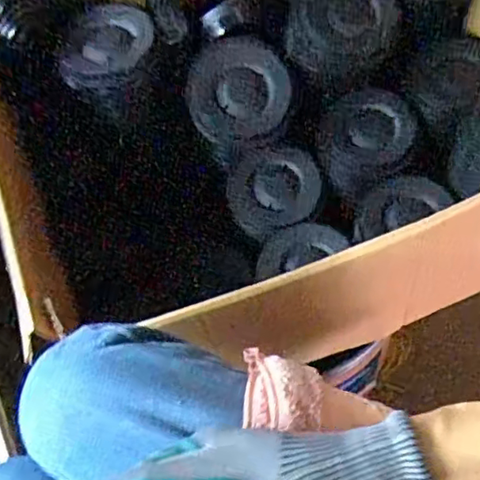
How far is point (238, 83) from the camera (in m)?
0.672
